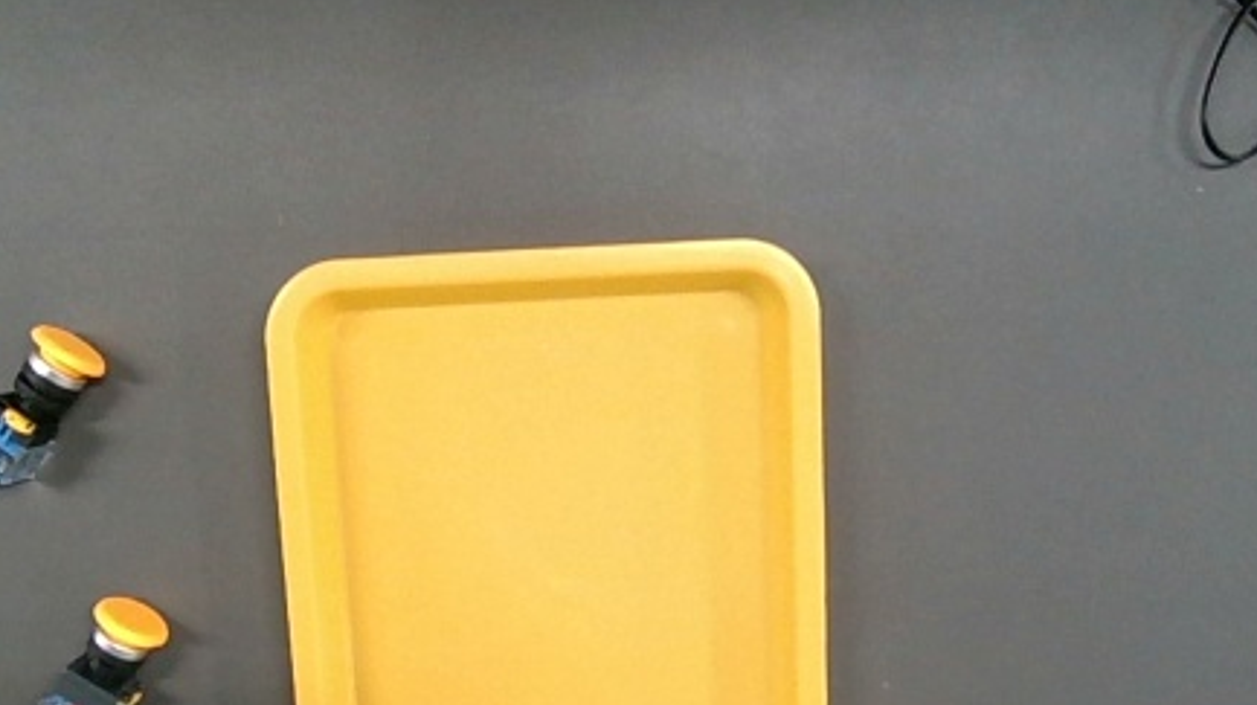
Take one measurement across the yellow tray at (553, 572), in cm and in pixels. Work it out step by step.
Actual span ≈ 26.7 cm
Edges: (286, 595), (825, 567)
Apparent span = √((825 − 286)² + (595 − 567)²) = 540 px
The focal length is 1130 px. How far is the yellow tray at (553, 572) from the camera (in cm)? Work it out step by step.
Depth = focal length × actual span ÷ apparent span = 1130 × 26.7 ÷ 540 = 55.9 cm
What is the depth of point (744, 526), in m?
0.576
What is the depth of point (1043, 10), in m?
0.539
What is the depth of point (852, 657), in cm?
58.6
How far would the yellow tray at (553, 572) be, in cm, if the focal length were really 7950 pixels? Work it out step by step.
Depth = focal length × actual span ÷ apparent span = 7950 × 26.7 ÷ 540 = 393.1 cm
